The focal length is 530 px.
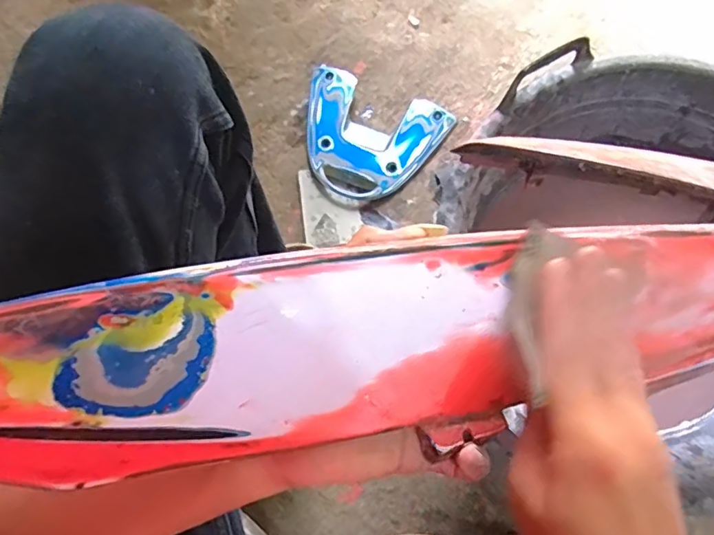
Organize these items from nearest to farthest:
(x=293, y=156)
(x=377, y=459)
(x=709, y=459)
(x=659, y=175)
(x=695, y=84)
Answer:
(x=377, y=459), (x=659, y=175), (x=709, y=459), (x=695, y=84), (x=293, y=156)

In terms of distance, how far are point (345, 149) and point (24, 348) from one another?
1.895 ft

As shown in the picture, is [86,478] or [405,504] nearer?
[86,478]

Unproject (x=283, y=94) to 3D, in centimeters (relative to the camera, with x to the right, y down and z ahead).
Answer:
(-10.9, -25.5, 78.4)

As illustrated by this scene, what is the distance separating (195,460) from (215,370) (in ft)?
0.127

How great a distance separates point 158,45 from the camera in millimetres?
275

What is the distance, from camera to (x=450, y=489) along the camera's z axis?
0.645 meters

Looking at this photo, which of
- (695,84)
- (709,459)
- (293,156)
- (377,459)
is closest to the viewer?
(377,459)

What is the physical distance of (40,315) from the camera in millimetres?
219

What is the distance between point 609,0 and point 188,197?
0.857m

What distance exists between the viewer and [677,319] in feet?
1.003

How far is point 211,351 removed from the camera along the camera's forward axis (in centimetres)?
22.3

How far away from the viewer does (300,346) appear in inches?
9.13

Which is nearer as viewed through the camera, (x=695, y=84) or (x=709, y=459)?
(x=709, y=459)

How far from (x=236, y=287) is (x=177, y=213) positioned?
0.089m

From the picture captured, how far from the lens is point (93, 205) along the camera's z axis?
0.275 meters

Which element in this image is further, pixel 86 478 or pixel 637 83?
pixel 637 83

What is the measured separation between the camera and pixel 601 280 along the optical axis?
0.271 meters

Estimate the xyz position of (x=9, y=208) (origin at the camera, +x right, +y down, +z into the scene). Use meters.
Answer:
(-0.181, -0.031, 0.277)

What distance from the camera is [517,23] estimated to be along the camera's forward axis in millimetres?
826

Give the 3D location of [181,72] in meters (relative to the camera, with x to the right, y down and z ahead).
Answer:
(-0.093, -0.103, 0.282)

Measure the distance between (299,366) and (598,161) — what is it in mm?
245

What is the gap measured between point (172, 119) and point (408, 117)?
0.518 metres
